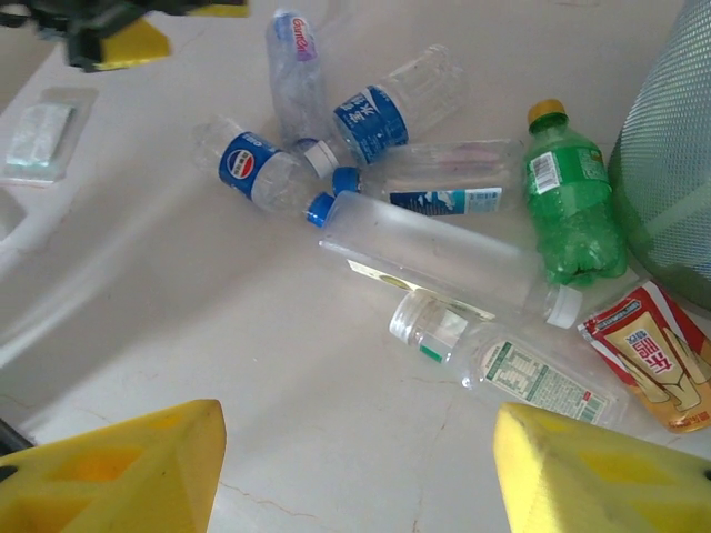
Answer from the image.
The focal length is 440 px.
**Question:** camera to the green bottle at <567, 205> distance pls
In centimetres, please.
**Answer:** About 32.5 cm.

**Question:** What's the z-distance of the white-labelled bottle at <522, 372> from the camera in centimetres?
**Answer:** About 28.8 cm.

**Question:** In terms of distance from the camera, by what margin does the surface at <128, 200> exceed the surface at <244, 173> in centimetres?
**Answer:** About 8.4 cm.

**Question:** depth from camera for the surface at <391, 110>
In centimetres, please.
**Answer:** About 37.9 cm.

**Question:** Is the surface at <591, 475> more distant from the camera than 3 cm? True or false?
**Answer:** True.

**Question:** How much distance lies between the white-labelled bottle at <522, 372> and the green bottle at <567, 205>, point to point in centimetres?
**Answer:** About 13.1 cm.

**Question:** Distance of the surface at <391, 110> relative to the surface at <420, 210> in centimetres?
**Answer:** About 9.1 cm.

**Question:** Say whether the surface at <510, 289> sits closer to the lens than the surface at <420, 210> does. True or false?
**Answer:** True.

